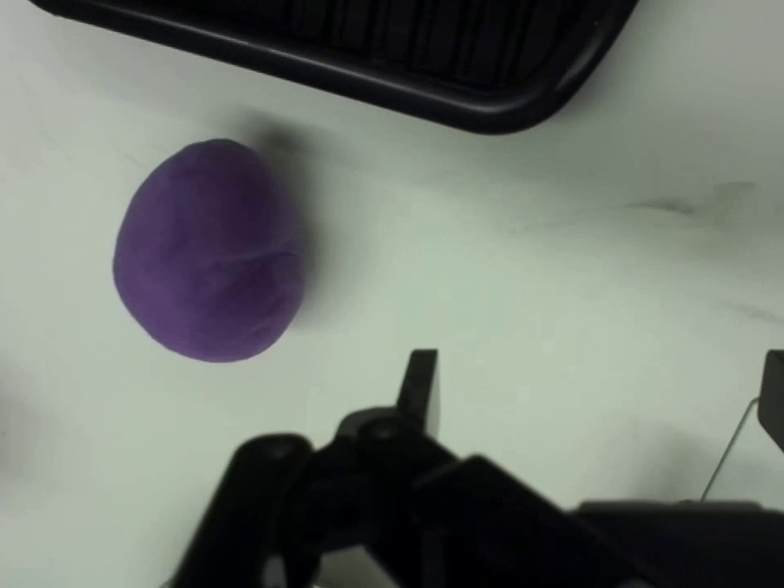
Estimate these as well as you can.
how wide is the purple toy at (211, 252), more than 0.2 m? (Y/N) N
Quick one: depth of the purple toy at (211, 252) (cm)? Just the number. 20.7
